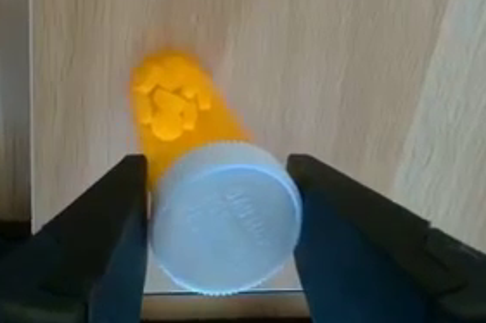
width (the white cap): 2.4cm
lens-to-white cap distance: 9.0cm
